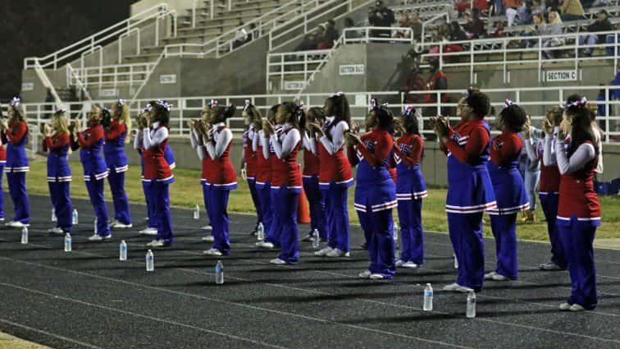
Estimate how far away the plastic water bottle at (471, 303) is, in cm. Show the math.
Endpoints: (471, 291), (470, 318)
True size ≈ 23.1 cm
Size in pixels = √((471 − 470)² + (318 − 291)²) = 27 px
Focal length ≈ 1200 px
Distance = focal length × true size ÷ size in pixels = 1200 × 23.1 ÷ 27 = 1026.7 cm
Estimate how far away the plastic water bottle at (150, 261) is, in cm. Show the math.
Endpoints: (149, 249), (149, 271)
True size ≈ 25.2 cm
Size in pixels = 271 − 249 = 22 px
Distance = focal length × true size ÷ size in pixels = 1200 × 25.2 ÷ 22 = 1374.5 cm
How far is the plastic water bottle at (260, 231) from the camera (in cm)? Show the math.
Endpoints: (260, 222), (260, 240)
True size ≈ 25.7 cm
Size in pixels = 240 − 222 = 18 px
Distance = focal length × true size ÷ size in pixels = 1200 × 25.7 ÷ 18 = 1713.3 cm
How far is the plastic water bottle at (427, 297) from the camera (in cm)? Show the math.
Endpoints: (428, 283), (427, 311)
True size ≈ 25.1 cm
Size in pixels = √((428 − 427)² + (311 − 283)²) = 28 px
Distance = focal length × true size ÷ size in pixels = 1200 × 25.1 ÷ 28 = 1075.7 cm
